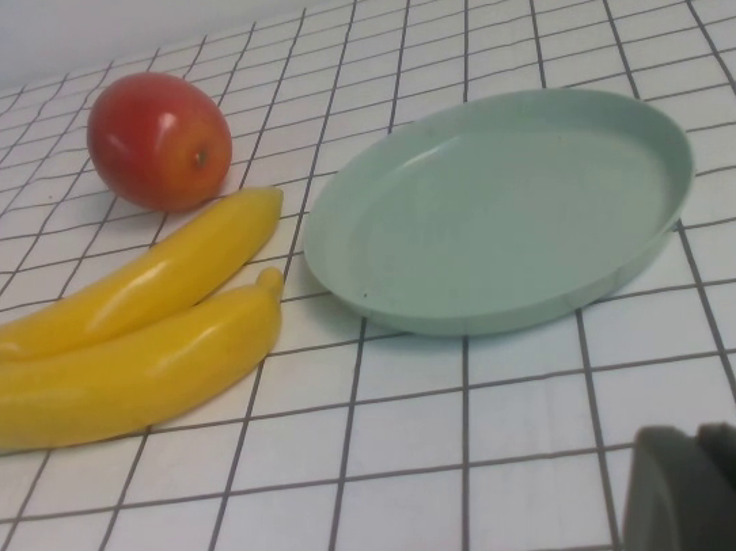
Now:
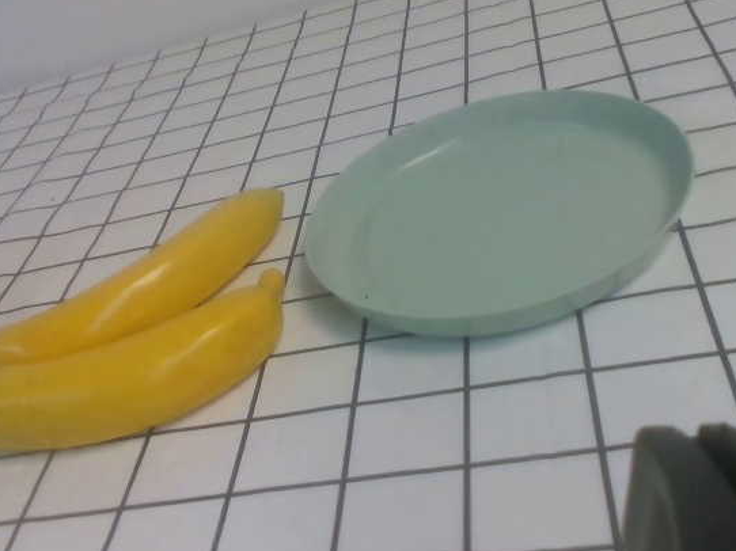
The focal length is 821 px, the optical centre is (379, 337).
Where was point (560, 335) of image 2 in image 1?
[559, 335]
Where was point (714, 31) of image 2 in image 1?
[715, 30]
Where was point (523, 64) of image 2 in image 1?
[523, 62]
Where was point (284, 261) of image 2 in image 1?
[283, 259]
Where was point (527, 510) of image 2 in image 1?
[526, 511]
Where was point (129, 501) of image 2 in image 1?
[126, 500]
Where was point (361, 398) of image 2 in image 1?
[360, 397]
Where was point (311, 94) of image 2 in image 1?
[311, 92]
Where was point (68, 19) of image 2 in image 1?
[67, 16]
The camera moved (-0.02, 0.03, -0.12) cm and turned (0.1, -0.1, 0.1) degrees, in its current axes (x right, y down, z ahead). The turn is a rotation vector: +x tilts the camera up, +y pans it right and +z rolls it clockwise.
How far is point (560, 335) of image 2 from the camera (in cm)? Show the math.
Match in image 1: (559, 335)
Lens distortion: small
With the camera's turn undone = (559, 335) rotated by (-0.1, 0.1, -0.1) degrees = (560, 336)
Shift in y = 336 - 335 = 1 px, too small to triangulate
Depth ≈ 34.0 cm
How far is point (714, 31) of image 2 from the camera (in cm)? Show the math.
Match in image 1: (715, 30)
Lens distortion: small
With the camera's turn undone = (715, 30) rotated by (-0.1, 0.1, -0.1) degrees = (716, 31)
Shift in x = 716 - 714 = 2 px, too small to triangulate
Depth ≈ 48.3 cm
